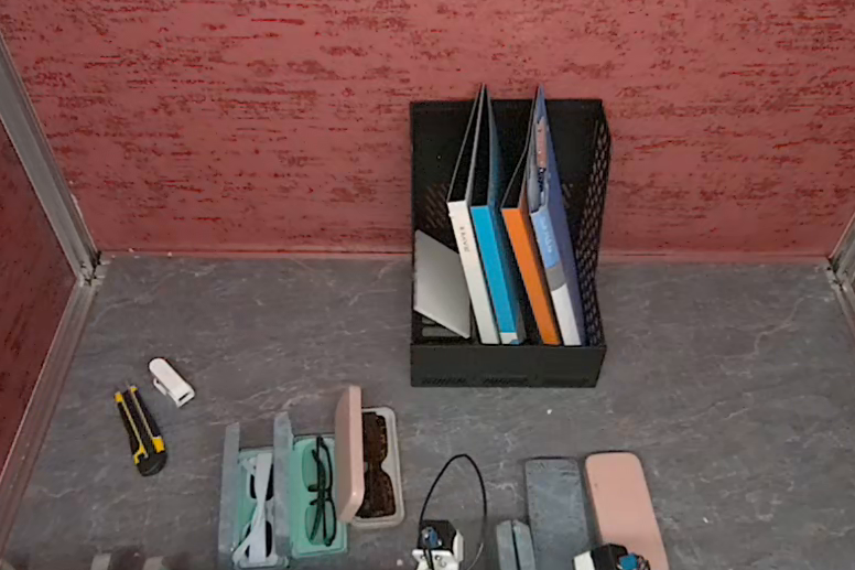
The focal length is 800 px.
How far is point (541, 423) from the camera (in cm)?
105.1
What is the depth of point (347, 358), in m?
1.11
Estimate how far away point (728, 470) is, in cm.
100.7
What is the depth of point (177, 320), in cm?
116.4
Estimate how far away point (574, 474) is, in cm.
96.6
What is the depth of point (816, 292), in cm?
120.2
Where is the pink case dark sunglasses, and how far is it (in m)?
(368, 448), 1.008 m
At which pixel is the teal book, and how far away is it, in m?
(508, 298), 0.971 m
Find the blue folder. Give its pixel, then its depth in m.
(564, 286), 0.945 m
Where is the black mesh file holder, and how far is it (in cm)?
(435, 361), 104.1 cm
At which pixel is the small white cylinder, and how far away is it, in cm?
(165, 379), 105.2 cm
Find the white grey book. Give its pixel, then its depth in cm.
(485, 320), 100.0 cm
